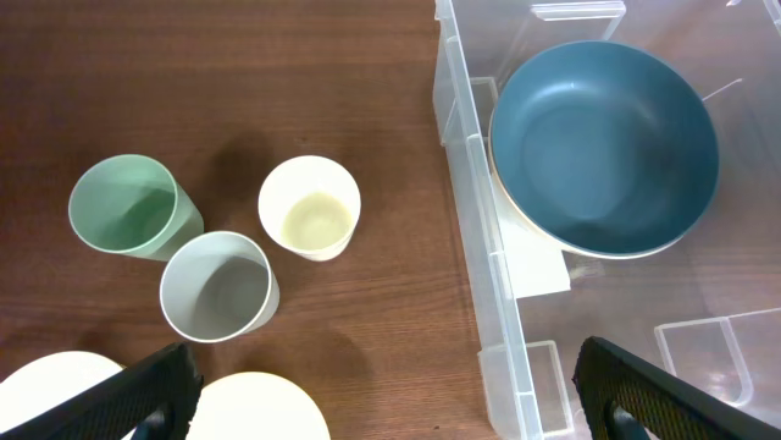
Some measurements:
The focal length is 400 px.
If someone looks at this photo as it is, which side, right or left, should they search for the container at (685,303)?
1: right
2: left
1
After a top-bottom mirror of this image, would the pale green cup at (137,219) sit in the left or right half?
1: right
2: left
2
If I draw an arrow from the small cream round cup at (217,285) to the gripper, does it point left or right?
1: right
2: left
1
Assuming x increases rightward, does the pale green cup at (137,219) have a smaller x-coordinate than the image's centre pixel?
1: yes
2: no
1
